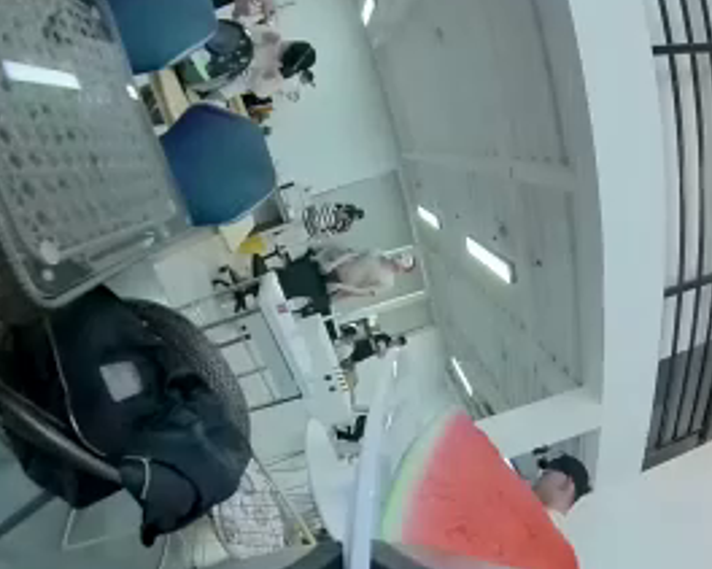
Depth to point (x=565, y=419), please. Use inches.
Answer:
99.7 inches, roughly.
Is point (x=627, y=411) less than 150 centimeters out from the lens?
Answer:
no
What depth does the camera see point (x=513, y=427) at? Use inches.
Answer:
About 102.0 inches.
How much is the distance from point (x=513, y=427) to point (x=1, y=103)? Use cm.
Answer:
~293.1 centimeters
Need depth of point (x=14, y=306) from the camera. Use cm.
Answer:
About 21.2 centimeters from the camera.
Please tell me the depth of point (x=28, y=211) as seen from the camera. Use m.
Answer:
Estimated at 0.231 meters.
